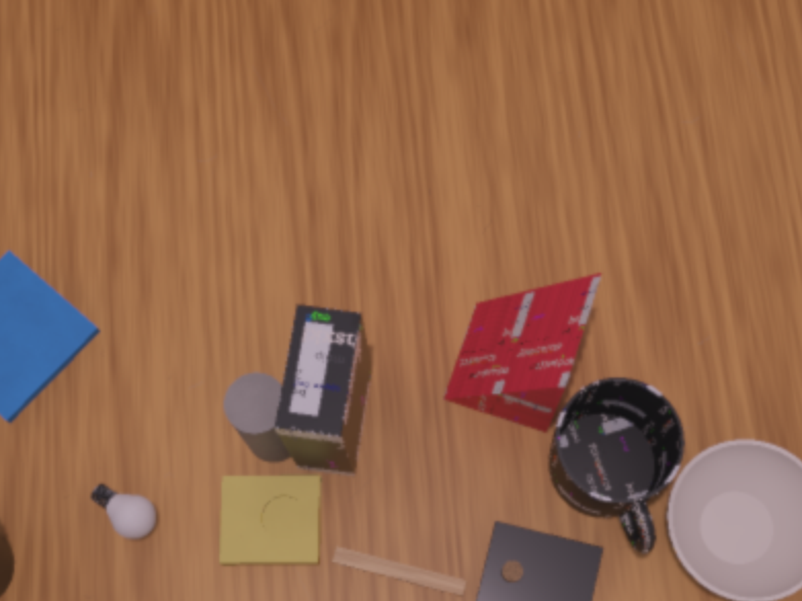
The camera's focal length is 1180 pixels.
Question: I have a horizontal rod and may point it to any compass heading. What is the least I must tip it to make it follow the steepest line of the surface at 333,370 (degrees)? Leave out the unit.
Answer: 0

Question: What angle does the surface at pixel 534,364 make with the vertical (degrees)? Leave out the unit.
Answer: 31

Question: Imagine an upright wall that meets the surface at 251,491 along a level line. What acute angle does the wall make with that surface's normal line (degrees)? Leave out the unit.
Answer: 0

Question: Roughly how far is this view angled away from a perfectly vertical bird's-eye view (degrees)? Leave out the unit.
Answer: 19

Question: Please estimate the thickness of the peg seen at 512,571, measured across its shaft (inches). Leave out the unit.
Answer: 0.5

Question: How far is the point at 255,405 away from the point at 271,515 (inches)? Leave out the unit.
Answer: 3.8

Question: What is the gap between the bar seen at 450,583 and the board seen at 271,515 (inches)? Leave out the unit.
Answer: 0.3

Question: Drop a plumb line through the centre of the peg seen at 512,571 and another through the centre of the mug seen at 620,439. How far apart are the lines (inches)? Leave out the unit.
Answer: 3.9

